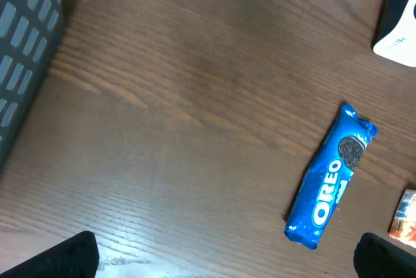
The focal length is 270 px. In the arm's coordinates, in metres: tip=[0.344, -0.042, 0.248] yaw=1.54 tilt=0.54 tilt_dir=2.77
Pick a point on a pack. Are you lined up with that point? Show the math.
Pack: at (414, 219)
Going straight down, the gripper lands at: (184, 186)
Offset right in the image ≈ 0.323 m
Offset up in the image ≈ -0.046 m
Image right, in the arm's axes = (cos(yaw), sin(yaw)) = (cos(1.54), sin(1.54)) = (0.031, 1.000)
Image up, in the arm's axes = (-sin(yaw), cos(yaw)) = (-1.000, 0.031)
Move = offset right × image right + offset up × image up = 0.323 × (0.031, 1.000) + (-0.046) × (-1.000, 0.031) = (0.056, 0.322) m
New position = tip + move = (0.344, -0.042) + (0.056, 0.322) = (0.400, 0.280) m
Distance to move = √(0.056² + 0.322²) = 0.327 m
Lined up (within 0.02 m)? 0.327 ≥ 0.02, so no
